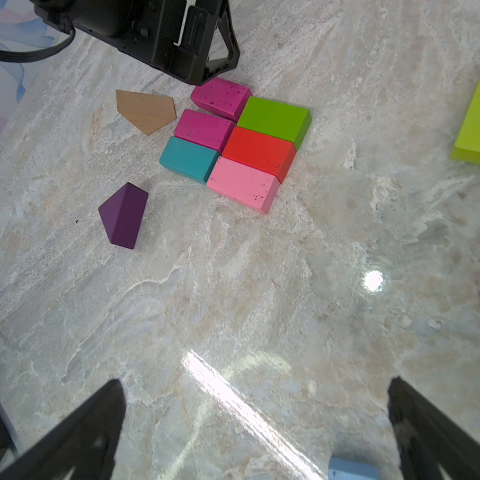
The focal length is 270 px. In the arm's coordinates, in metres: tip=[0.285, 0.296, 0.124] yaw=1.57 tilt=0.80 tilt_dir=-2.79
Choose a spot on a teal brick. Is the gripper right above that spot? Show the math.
Teal brick: pixel (187, 159)
Going straight down, the gripper lands at: (312, 357)
Error right in the image ≈ -0.110 m
Error up in the image ≈ 0.162 m
Image right, in the arm's axes = (cos(yaw), sin(yaw)) = (cos(1.57), sin(1.57)) = (0.001, 1.000)
Image up, in the arm's axes = (-sin(yaw), cos(yaw)) = (-1.000, 0.001)
Move = error right × image right + error up × image up = -0.110 × (0.001, 1.000) + 0.162 × (-1.000, 0.001) = (-0.162, -0.110) m
New position = tip + move = (0.285, 0.296) + (-0.162, -0.110) = (0.123, 0.186) m
Length of the move = √((-0.162)² + (-0.110)²) = 0.196 m
Lined up (within 0.02 m)? 0.196 ≥ 0.02, so no
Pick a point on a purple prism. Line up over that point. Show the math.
Purple prism: pixel (121, 212)
Going straight down, the gripper lands at: (312, 357)
Error right in the image ≈ -0.173 m
Error up in the image ≈ 0.116 m
Image right, in the arm's axes = (cos(yaw), sin(yaw)) = (cos(1.57), sin(1.57)) = (0.001, 1.000)
Image up, in the arm's axes = (-sin(yaw), cos(yaw)) = (-1.000, 0.001)
Move = error right × image right + error up × image up = -0.173 × (0.001, 1.000) + 0.116 × (-1.000, 0.001) = (-0.116, -0.173) m
New position = tip + move = (0.285, 0.296) + (-0.116, -0.173) = (0.169, 0.123) m
Length of the move = √((-0.116)² + (-0.173)²) = 0.208 m
Lined up before the move (within 0.02 m)? 0.208 ≥ 0.02, so no
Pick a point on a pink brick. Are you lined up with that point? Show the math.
Pink brick: pixel (249, 185)
Going straight down, the gripper lands at: (312, 357)
Error right in the image ≈ -0.046 m
Error up in the image ≈ 0.126 m
Image right, in the arm's axes = (cos(yaw), sin(yaw)) = (cos(1.57), sin(1.57)) = (0.001, 1.000)
Image up, in the arm's axes = (-sin(yaw), cos(yaw)) = (-1.000, 0.001)
Move = error right × image right + error up × image up = -0.046 × (0.001, 1.000) + 0.126 × (-1.000, 0.001) = (-0.126, -0.046) m
New position = tip + move = (0.285, 0.296) + (-0.126, -0.046) = (0.159, 0.250) m
Length of the move = √((-0.126)² + (-0.046)²) = 0.134 m
Lined up (within 0.02 m)? 0.134 ≥ 0.02, so no
